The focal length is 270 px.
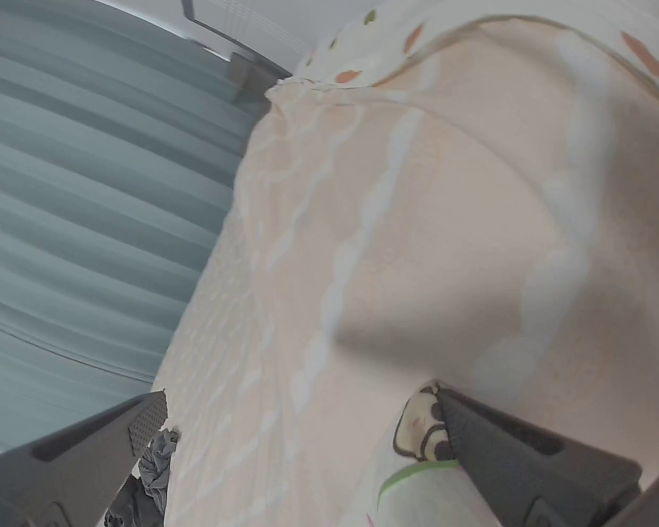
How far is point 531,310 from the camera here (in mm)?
71

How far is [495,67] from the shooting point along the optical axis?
74mm

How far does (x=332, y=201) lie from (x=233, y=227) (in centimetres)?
65.7

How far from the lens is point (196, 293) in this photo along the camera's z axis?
94.4cm

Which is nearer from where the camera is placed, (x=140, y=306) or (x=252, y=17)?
(x=252, y=17)

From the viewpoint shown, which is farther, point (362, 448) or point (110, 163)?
point (110, 163)

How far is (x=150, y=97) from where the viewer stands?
922 millimetres

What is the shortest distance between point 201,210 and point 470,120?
1.275 meters

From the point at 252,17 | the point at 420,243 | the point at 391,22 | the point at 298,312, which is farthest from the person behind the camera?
the point at 252,17

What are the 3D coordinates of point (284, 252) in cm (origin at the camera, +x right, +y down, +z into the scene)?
(-3.1, -0.8, 19.2)

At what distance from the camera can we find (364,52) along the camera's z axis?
7.82 inches

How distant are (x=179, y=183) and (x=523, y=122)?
1.285 meters

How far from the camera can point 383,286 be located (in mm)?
110

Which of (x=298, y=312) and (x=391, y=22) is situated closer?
(x=298, y=312)

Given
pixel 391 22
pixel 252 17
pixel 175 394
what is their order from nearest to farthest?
pixel 391 22 < pixel 252 17 < pixel 175 394

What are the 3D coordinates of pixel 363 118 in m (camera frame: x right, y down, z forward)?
(0.022, -0.088, 0.157)

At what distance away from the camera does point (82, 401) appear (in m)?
1.210

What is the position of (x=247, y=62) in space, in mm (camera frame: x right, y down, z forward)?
(-268, -708, 801)

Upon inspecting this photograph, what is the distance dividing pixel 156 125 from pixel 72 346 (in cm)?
127.3

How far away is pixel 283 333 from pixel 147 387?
1751 millimetres

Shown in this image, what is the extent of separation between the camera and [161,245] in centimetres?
113.7

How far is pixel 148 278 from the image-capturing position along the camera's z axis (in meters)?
1.159

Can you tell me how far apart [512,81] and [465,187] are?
0.126 ft
